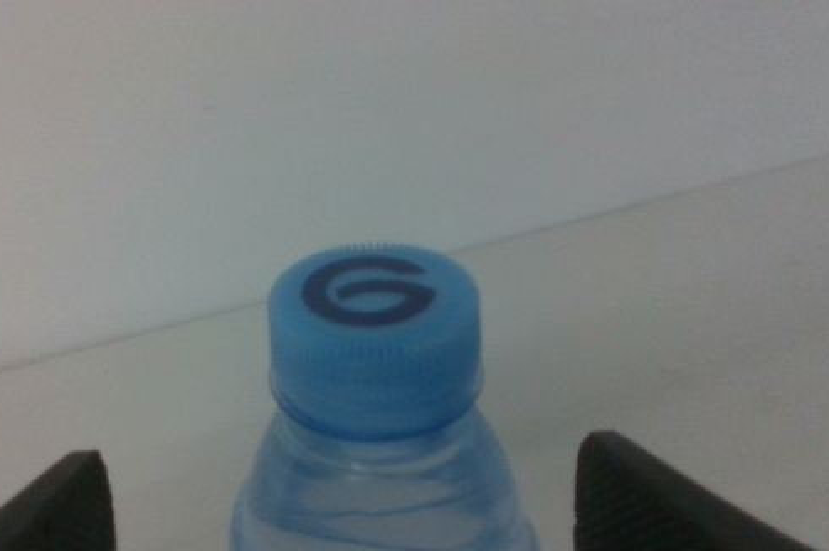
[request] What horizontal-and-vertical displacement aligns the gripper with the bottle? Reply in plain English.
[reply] Move the gripper 1.7 centimeters right and 11.1 centimeters down.
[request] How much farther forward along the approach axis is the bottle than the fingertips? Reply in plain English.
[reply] That'd be 14.2 centimeters.
